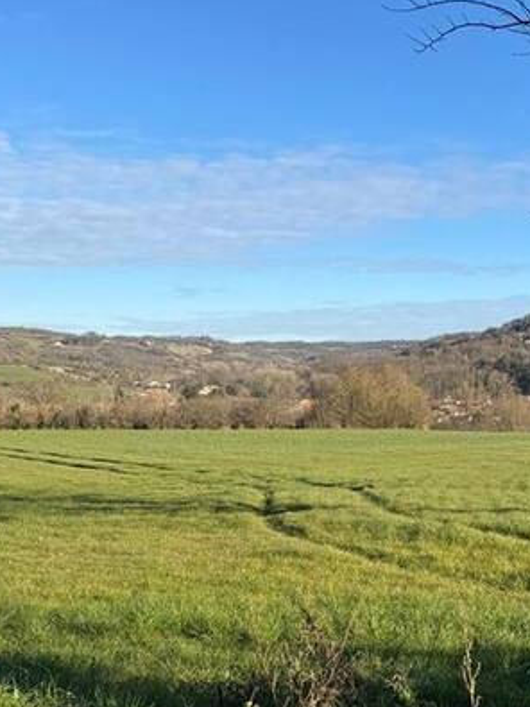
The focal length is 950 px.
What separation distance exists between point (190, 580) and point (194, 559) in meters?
2.87

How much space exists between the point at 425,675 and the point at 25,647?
3.56 m

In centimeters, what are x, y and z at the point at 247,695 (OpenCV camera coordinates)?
(-11, 214, 582)

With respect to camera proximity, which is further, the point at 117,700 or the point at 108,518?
the point at 108,518

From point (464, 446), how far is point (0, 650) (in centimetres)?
5142

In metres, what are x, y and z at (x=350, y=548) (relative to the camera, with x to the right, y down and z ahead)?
(1.61, 3.70, 17.66)

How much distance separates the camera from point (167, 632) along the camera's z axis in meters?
8.96

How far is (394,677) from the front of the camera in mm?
5983

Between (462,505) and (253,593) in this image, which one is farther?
(462,505)

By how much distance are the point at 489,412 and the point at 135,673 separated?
6789cm

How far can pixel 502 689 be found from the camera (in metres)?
6.47

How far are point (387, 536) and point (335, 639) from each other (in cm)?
1190

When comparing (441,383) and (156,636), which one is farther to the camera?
(441,383)

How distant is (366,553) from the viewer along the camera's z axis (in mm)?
16642

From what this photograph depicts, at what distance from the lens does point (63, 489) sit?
118 feet

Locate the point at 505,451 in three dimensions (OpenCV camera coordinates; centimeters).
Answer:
(1293, 531, 4975)

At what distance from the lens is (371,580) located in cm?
1271

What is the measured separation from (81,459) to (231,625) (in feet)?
166

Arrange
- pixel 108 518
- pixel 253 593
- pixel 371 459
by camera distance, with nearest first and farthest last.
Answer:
pixel 253 593, pixel 108 518, pixel 371 459

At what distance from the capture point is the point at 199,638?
8.66 metres

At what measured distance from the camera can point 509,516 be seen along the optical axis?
1940 centimetres

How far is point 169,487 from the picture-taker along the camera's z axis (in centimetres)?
3610

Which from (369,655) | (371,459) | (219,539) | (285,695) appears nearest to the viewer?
(285,695)
